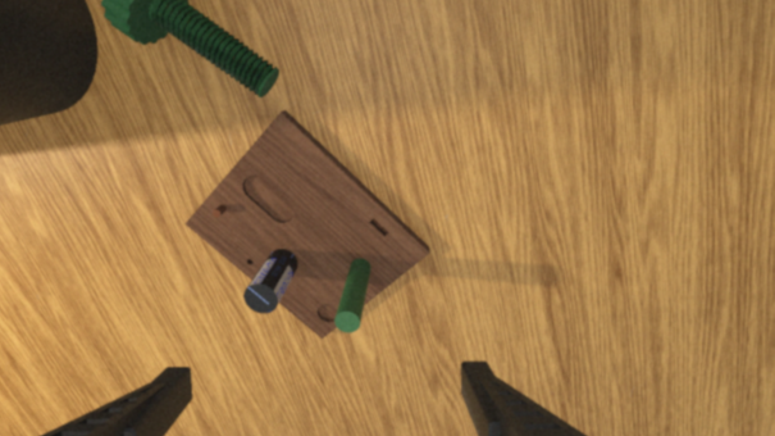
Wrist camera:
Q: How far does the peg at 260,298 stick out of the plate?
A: Roughly 43 millimetres
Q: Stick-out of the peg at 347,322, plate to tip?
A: Roughly 57 millimetres
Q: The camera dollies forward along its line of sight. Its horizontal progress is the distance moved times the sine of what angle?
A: Roughly 25°
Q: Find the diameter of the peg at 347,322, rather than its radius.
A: Roughly 15 millimetres
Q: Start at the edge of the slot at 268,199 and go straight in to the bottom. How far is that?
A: Roughly 4 millimetres
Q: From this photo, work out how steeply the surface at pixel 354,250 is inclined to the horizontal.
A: Roughly 0°
